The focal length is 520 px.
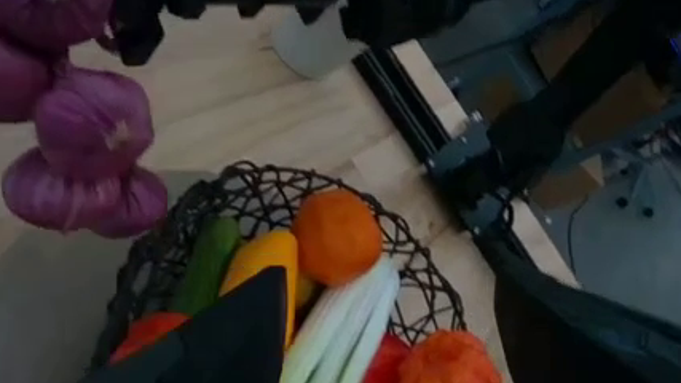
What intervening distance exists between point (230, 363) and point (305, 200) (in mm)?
342

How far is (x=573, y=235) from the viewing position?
2.85 metres

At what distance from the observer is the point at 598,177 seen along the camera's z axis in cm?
263.1

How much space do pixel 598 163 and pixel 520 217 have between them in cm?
217.0

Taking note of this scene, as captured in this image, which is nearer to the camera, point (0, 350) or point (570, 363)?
point (570, 363)

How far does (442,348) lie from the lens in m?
0.40

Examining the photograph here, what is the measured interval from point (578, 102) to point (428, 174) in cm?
22.7

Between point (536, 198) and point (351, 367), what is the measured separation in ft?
8.58

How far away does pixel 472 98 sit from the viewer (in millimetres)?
2410

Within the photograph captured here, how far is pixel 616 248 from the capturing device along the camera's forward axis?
310.8cm

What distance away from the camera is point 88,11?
217 millimetres

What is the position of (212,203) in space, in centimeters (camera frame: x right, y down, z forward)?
(-9.4, 0.9, 38.4)

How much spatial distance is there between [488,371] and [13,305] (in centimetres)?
34.4

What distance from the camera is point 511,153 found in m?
0.63

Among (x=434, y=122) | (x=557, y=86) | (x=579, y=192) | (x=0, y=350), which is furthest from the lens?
(x=579, y=192)

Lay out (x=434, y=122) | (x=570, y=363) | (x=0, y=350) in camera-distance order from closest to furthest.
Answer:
(x=570, y=363) → (x=0, y=350) → (x=434, y=122)

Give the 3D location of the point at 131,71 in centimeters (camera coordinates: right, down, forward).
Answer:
(-19.5, -11.2, 48.6)

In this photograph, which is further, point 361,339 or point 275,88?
point 275,88

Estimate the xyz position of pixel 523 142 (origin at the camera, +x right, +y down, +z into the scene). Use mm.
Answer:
(218, -58, 610)

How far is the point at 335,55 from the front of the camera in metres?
0.60

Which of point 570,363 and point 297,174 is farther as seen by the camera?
point 297,174

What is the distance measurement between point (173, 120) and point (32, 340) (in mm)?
228

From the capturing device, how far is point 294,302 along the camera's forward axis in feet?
1.27
